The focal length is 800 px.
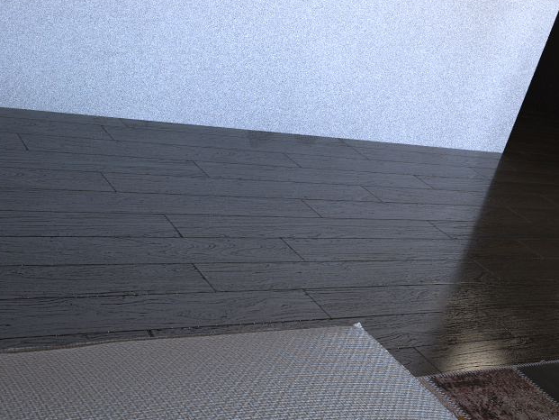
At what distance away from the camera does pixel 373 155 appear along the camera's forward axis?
3562mm

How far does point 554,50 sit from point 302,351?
5291 millimetres

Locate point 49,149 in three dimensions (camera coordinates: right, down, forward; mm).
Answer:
(-748, -196, 2615)

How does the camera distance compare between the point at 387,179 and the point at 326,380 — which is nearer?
the point at 326,380

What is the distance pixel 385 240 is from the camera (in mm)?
2645

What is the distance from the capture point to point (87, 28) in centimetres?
290

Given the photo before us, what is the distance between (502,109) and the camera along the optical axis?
4.13 m

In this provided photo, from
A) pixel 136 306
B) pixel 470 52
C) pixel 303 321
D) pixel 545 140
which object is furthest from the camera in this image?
pixel 545 140

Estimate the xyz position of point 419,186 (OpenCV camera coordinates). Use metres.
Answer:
(0.58, -0.10, 3.32)

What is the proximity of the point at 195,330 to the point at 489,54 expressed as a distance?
263cm

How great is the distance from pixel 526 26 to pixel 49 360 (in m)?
3.51

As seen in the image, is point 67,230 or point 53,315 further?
point 67,230

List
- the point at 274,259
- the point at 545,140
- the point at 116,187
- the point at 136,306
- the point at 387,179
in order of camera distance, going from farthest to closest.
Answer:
the point at 545,140
the point at 387,179
the point at 116,187
the point at 274,259
the point at 136,306

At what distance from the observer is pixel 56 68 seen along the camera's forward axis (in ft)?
9.55

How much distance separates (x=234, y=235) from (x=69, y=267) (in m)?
0.57

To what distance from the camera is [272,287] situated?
2111 mm

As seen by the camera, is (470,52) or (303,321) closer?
(303,321)

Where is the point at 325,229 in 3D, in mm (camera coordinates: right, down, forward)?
(149, 64, 2595)

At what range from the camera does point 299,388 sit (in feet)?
3.27

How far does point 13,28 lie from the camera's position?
278cm

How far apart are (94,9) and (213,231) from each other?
1.05 metres

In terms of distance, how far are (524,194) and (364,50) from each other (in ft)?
3.19

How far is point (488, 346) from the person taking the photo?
2.11 metres
